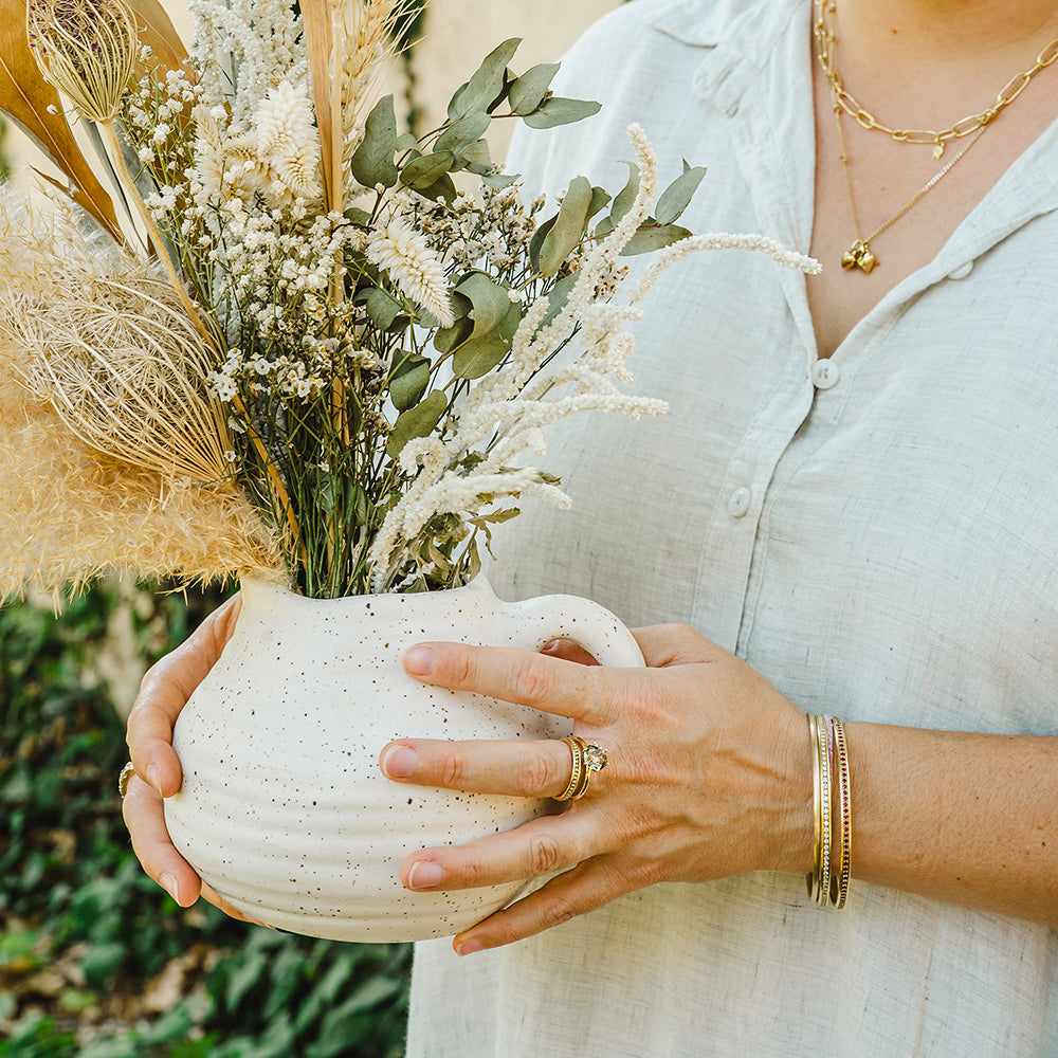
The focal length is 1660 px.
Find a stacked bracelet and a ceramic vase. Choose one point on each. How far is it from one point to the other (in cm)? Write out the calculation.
Stacked bracelet: at (830, 813), depth ≈ 62.7 cm
Ceramic vase: at (330, 739), depth ≈ 55.6 cm
Difference across the image ≈ 18.4 cm
Depth difference = 62.7 − 55.6 = 7.1 cm
Distance = √(difference across the image² + depth difference²) = √(18.4² + 7.1²) = 19.7 cm
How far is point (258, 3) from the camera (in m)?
0.55
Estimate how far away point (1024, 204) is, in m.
0.68
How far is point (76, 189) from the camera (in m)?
0.57
